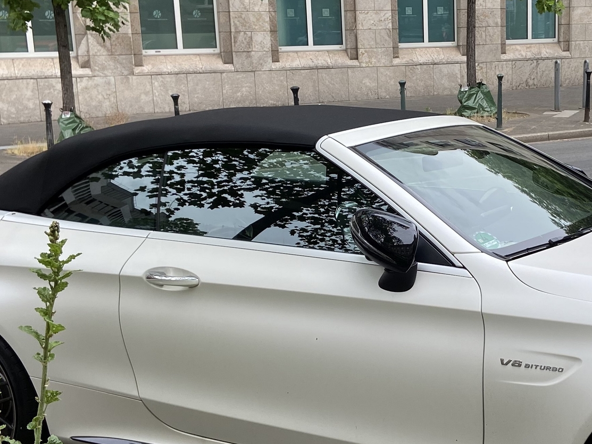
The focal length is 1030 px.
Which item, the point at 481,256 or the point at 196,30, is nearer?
the point at 481,256

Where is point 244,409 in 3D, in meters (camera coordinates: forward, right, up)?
(3.98, -0.19, -0.72)

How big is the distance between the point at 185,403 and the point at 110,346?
0.41m

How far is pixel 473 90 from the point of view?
19.4 meters

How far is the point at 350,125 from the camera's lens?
420cm

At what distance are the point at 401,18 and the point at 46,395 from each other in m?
24.3

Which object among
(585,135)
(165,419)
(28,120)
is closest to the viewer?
(165,419)

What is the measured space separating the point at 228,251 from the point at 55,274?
5.43ft

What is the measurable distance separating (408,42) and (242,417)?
23.0 m

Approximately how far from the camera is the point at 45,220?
466cm

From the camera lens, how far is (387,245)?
3.52 meters

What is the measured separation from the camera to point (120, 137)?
459 cm

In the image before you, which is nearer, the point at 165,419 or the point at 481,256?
the point at 481,256

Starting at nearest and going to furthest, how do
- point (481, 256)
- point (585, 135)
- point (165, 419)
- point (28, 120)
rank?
point (481, 256)
point (165, 419)
point (585, 135)
point (28, 120)

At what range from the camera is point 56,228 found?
244 cm

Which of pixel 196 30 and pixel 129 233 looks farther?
pixel 196 30

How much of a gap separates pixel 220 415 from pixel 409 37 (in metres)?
23.0

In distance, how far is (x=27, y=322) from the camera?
446 centimetres

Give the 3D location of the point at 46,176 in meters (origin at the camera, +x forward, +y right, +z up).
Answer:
(4.78, -1.09, 0.20)

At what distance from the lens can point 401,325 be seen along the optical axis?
357 cm

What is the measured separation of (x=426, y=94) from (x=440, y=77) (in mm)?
588

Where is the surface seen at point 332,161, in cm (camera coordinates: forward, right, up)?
(394, 14, 23)

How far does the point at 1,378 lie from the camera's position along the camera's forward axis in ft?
14.8
